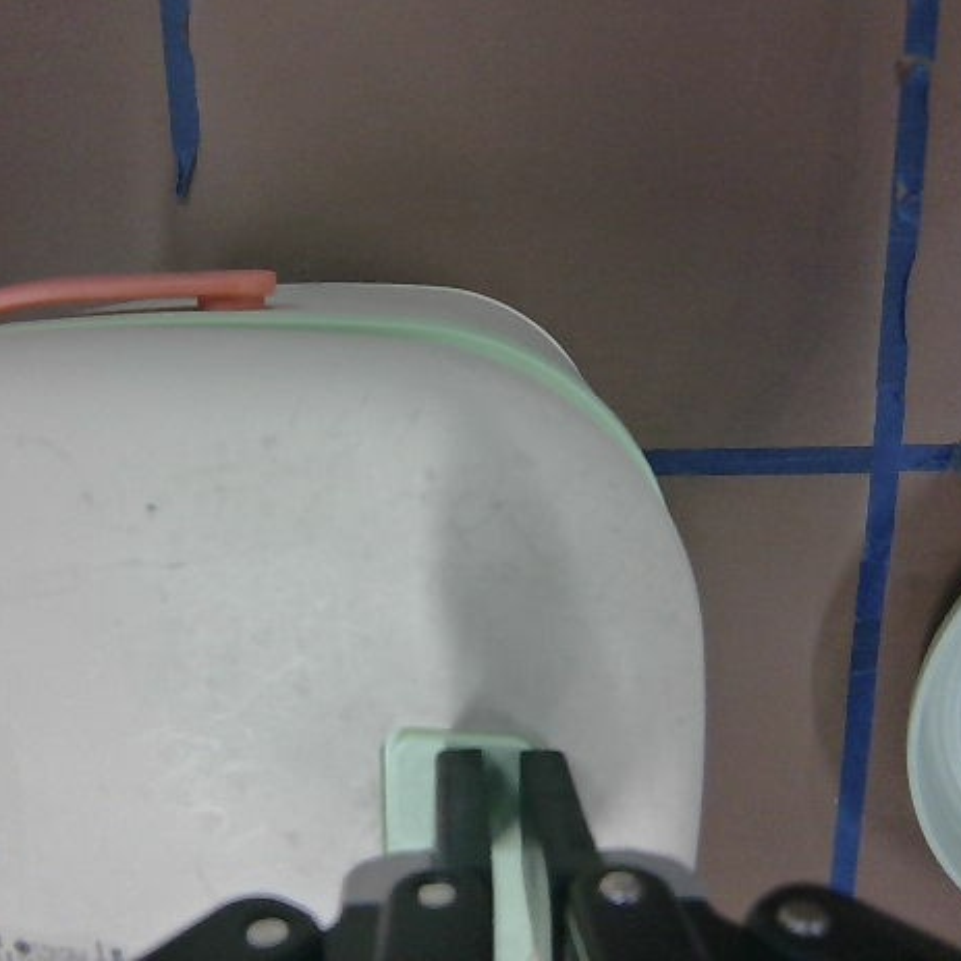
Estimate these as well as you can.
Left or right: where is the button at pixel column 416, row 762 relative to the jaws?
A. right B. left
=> B
